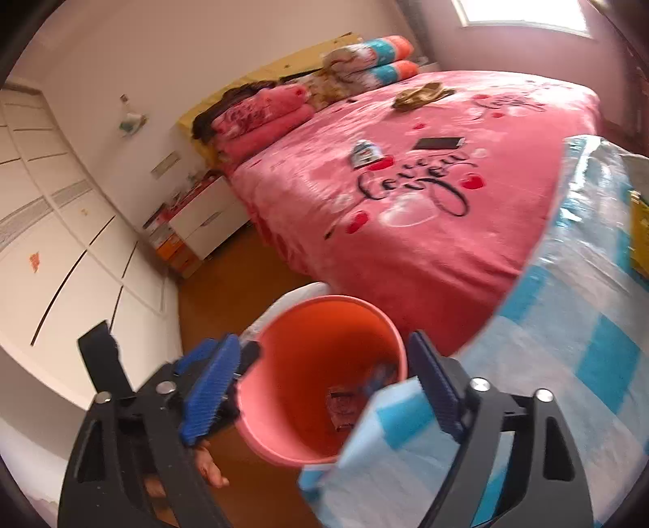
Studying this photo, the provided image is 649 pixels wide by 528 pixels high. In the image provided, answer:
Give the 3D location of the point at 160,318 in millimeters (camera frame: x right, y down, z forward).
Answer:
(-1017, 301, 1264)

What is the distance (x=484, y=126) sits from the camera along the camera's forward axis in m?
0.509

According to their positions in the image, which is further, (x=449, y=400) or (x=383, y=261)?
(x=383, y=261)

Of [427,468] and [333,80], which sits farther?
[333,80]

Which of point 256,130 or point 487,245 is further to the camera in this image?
point 256,130

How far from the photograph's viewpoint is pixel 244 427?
23.6 cm

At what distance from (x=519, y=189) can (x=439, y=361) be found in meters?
0.416

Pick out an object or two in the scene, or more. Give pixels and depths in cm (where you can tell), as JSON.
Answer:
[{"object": "phone", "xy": [439, 142], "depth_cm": 55.1}, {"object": "bin", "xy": [299, 406], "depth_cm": 39.3}, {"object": "blue-checked cloth", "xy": [568, 365]}]

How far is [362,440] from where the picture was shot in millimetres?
139

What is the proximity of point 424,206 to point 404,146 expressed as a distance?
333 mm

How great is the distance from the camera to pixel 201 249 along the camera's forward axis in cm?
164.9

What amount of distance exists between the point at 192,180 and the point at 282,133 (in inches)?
35.31

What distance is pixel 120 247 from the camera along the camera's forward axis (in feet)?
4.202

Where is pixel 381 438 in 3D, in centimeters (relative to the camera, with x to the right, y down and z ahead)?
(3.4, 10.5, 12.8)

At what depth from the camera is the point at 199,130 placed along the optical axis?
4.196ft

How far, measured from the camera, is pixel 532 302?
5.13 inches

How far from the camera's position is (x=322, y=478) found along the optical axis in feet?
0.401

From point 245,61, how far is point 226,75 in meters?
0.210
